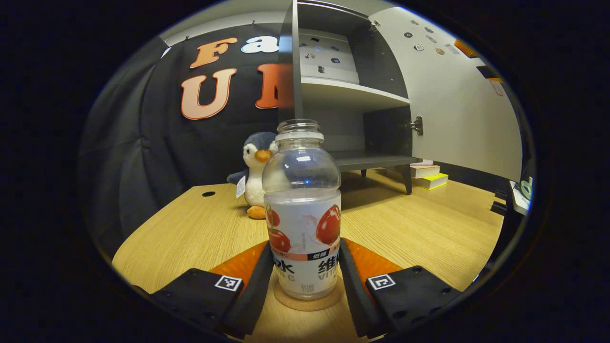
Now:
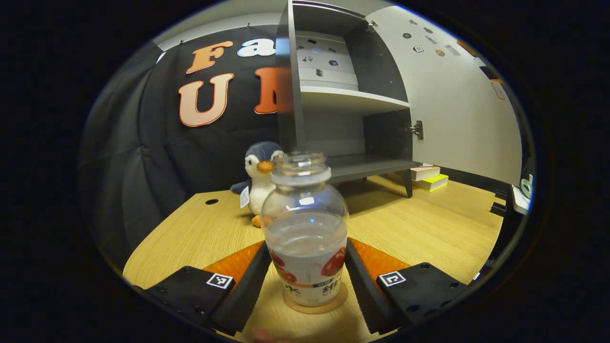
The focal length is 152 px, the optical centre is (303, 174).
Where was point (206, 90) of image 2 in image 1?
[208, 84]
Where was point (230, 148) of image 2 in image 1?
[230, 141]
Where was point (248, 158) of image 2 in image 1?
[246, 147]
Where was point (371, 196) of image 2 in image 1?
[370, 192]
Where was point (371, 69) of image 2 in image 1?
[373, 67]
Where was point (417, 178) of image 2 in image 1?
[417, 175]
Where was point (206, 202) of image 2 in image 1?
[202, 194]
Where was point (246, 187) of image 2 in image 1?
[243, 177]
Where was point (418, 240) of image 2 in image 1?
[418, 235]
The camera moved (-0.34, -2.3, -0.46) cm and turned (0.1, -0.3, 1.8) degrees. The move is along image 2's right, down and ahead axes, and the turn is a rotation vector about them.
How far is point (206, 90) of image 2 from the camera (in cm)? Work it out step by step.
Match in image 1: (208, 84)
Lens distortion: too large to triangulate
Estimated depth ≈ 53.2 cm
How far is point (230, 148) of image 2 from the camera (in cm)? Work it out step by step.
Match in image 1: (230, 141)
Lens distortion: too large to triangulate
Estimated depth ≈ 63.8 cm
